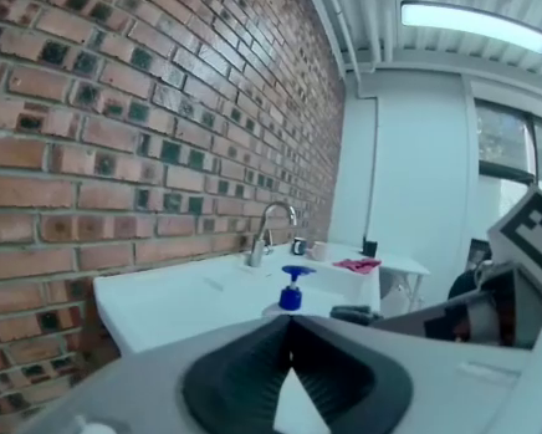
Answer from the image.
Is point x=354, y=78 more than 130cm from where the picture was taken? yes
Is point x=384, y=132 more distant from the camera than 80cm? yes
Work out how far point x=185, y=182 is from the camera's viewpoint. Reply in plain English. The depth is 46.4cm.
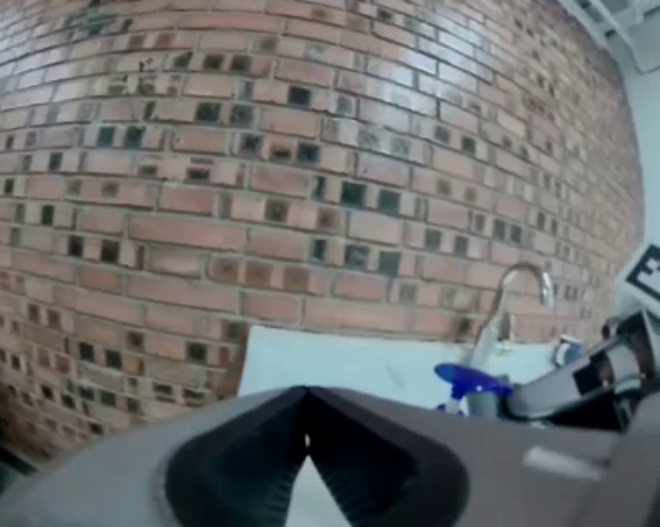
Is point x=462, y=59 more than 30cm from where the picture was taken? yes
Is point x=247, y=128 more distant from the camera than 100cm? no
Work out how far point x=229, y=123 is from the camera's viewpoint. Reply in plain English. The depth is 41.1cm.
